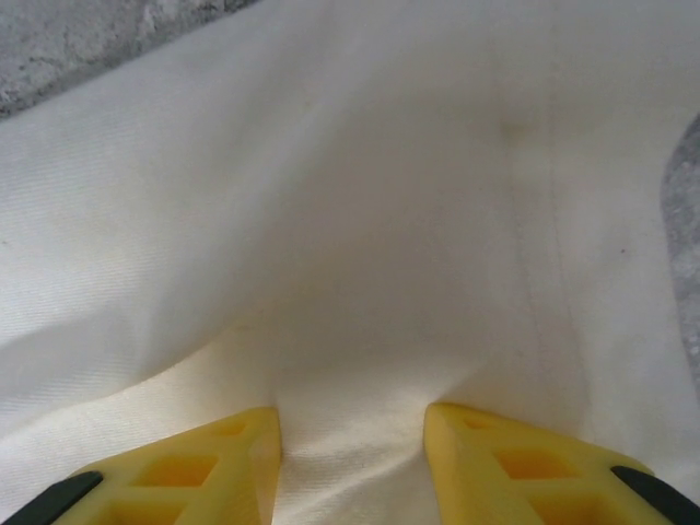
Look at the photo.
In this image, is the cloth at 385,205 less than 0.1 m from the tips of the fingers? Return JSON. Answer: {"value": true}
